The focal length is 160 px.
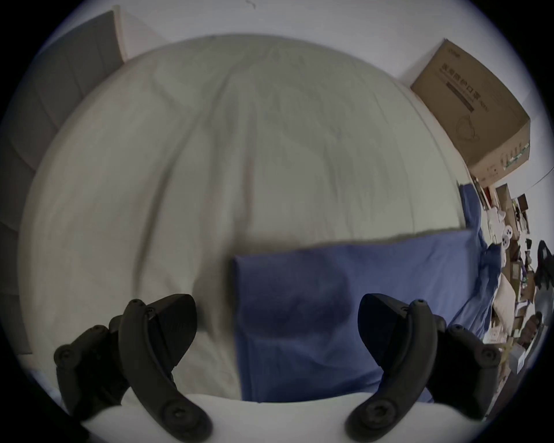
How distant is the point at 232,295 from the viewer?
0.314 ft

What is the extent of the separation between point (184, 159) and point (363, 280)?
17.8 centimetres

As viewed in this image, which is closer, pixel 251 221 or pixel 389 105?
pixel 251 221

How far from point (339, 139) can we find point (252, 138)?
3.79 inches

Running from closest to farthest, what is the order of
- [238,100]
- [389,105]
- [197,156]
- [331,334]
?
[331,334], [197,156], [238,100], [389,105]

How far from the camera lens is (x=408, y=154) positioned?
0.189 metres

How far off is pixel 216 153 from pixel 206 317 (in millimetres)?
127

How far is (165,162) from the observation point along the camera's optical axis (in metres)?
0.117

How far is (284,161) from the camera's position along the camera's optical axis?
0.135 metres

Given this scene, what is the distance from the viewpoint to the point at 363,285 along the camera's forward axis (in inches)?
4.37

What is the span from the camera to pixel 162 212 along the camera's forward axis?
0.103 m

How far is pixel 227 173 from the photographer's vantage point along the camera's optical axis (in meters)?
0.122

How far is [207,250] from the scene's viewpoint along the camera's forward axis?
10.1 cm

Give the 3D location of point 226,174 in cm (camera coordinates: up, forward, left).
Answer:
(3.8, 12.2, 4.0)

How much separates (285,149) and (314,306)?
0.432 feet

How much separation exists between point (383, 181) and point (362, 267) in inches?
3.94

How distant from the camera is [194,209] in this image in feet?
0.356

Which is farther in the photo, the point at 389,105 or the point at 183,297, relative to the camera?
the point at 389,105

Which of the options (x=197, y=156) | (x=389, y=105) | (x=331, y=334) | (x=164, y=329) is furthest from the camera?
(x=389, y=105)

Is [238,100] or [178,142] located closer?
[178,142]

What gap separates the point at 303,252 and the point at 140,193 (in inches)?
5.51

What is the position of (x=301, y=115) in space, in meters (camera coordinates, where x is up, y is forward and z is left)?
(0.125, 0.164, -0.028)

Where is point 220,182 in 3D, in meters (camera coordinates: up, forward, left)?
(0.031, 0.119, 0.044)
